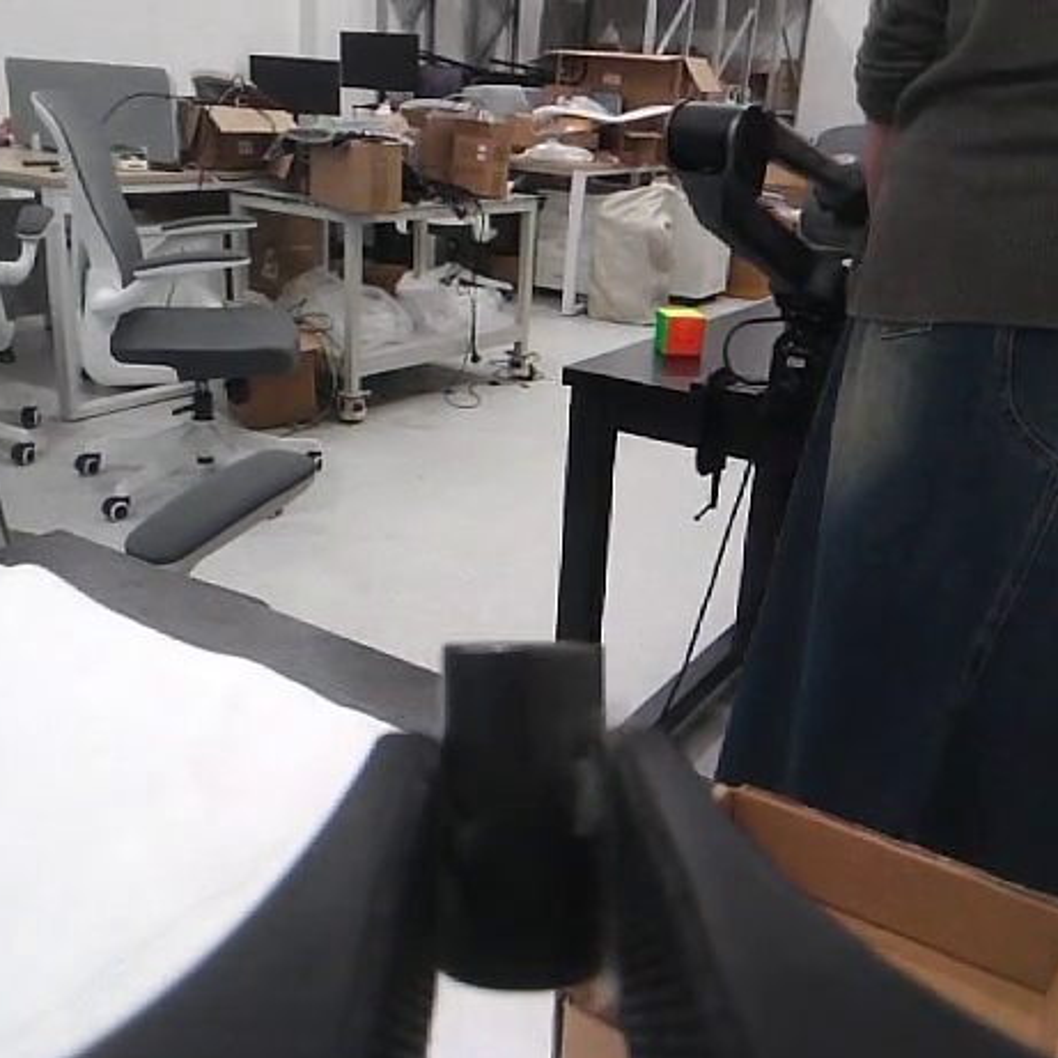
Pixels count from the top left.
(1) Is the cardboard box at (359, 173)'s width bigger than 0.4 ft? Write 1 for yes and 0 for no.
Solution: 1
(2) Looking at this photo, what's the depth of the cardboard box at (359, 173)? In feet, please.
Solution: 11
